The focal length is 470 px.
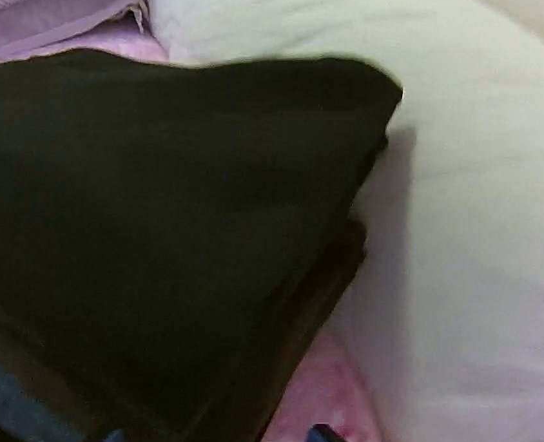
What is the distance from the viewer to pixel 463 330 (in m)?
0.30

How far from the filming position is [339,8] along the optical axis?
0.46m

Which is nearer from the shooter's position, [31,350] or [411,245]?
[31,350]

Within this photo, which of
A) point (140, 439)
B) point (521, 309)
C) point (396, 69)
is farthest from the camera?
point (396, 69)

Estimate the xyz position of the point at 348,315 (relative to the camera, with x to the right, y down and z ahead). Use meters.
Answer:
(0.065, 0.077, 0.392)

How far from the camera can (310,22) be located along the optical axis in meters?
0.49

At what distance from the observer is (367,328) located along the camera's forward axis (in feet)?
1.22

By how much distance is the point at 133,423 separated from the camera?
0.19 m

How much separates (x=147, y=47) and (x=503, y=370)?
84.3 cm

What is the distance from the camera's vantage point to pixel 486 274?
29.0 centimetres

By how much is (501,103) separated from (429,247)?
11.9cm

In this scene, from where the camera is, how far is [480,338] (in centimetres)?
28.9

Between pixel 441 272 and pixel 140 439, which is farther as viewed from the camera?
pixel 441 272

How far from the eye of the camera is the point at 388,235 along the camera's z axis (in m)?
0.36

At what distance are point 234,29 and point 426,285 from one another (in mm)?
440

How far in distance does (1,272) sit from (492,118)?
1.054 feet

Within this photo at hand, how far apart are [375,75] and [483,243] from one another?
0.15m

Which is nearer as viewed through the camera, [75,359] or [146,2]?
[75,359]

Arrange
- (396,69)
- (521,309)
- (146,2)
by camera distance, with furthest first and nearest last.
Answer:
1. (146,2)
2. (396,69)
3. (521,309)

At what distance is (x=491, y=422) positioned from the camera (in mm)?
278

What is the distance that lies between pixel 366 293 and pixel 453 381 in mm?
104

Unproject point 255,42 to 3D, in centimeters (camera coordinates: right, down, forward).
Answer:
(-1.4, -22.5, 57.3)

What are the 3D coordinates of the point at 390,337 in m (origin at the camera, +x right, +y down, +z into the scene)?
(0.092, 0.086, 0.352)
